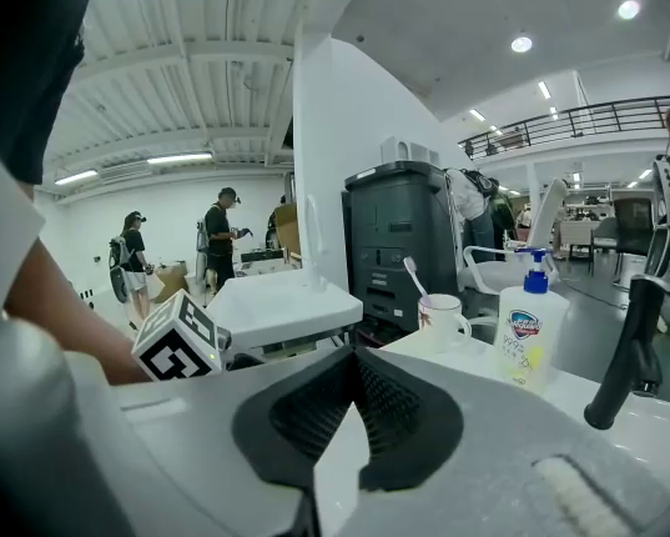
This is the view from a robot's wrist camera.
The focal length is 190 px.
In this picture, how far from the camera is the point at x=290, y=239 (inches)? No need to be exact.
84 in.
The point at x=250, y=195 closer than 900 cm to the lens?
Yes.
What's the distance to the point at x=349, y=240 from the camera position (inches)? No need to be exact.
46 in.
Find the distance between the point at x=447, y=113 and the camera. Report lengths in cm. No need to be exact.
414 cm.
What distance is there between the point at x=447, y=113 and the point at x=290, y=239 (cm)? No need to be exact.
630 cm.
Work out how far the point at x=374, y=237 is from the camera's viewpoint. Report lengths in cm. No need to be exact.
100 cm.
